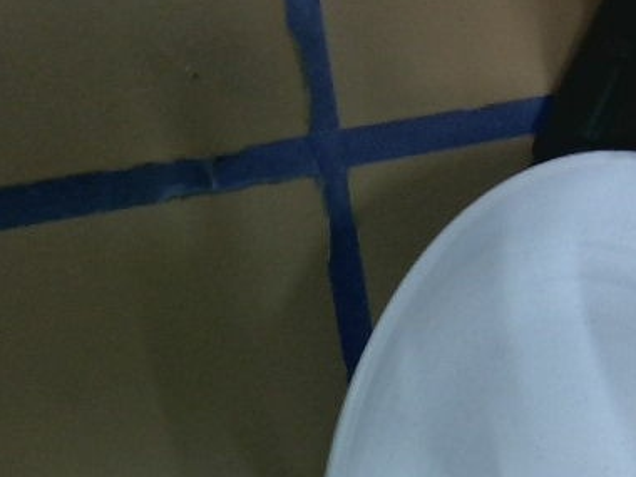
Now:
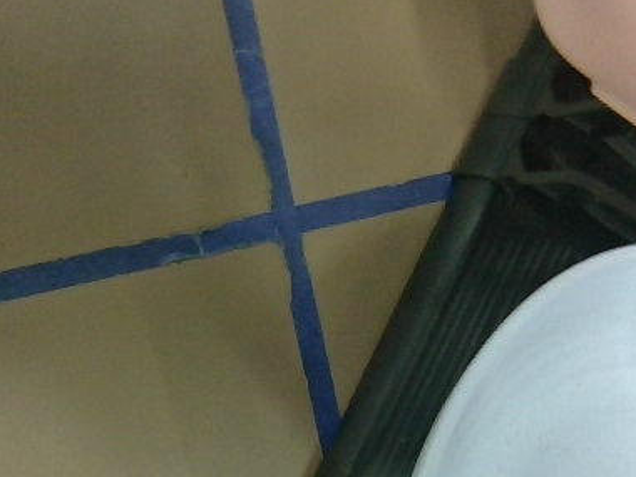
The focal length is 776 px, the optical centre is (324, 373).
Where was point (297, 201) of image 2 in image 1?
[343, 123]
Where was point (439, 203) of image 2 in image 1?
[525, 137]
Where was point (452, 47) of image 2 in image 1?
out of view
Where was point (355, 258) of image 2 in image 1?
[414, 205]
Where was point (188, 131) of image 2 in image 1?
[201, 18]
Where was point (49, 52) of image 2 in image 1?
out of view
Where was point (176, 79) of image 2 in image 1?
out of view
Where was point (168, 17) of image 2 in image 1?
out of view
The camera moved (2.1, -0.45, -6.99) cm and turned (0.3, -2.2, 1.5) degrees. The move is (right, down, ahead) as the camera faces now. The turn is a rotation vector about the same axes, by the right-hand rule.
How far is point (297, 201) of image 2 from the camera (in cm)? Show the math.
In image 1: (343, 123)
Lens distortion: small
Without the rotation = (343, 123) rotated by (-0.3, 2.2, -1.5) degrees = (366, 126)
Shift in y = 126 - 201 = -75 px
Pixels from centre = 126 - 373 = -247 px
Depth = (focal length * move down - pixels from centre * move ahead) / shift = (776 * (-0.45) - (-247) * (-6.99)) / (-75) = (-349.2 - 1726.53) / (-75) = -2075.73 / (-75) = 27.7 cm
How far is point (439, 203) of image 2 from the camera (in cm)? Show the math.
In image 1: (525, 137)
Lens distortion: small
Without the rotation = (525, 137) rotated by (-0.3, 2.2, -1.5) degrees = (550, 133)
Shift in x = 550 - 439 = 111 px
Pixels from centre = 550 - 324 = 226 px
Depth = (focal length * move right - pixels from centre * move ahead) / shift = (776 * 2.1 - 226 * (-6.99)) / 111 = (1629.6 - (-1579.74)) / 111 = 3209.34 / 111 = 28.9 cm
